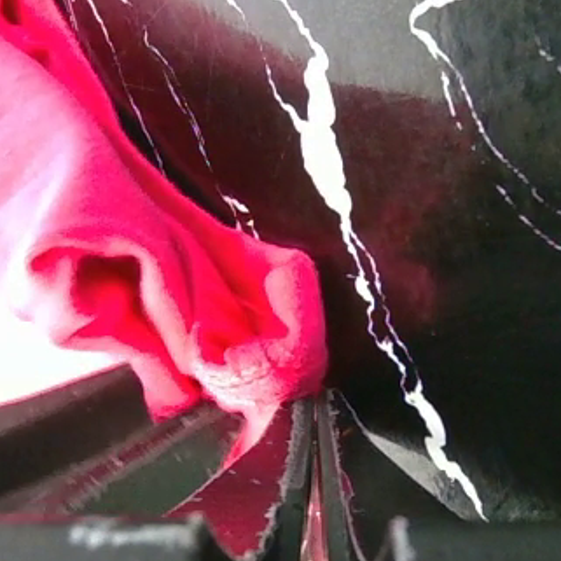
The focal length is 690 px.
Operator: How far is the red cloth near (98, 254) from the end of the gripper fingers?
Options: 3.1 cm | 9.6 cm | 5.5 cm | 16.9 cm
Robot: 5.5 cm
